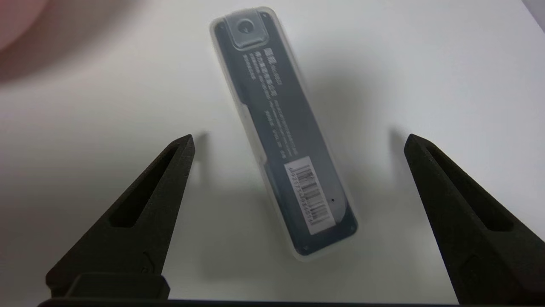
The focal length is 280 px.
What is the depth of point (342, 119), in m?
0.166
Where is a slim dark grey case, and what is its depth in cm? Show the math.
Position in the image: (285, 132)
Edges: (249, 144), (315, 118)
Span in the image = √((315 - 249)² + (144 - 118)²) = 71 px
True span ≈ 3.7 cm
Distance = focal length × true span / span in the image = 280 × 3.7 / 71 = 14.6 cm
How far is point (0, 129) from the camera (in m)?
0.137
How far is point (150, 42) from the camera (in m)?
0.157
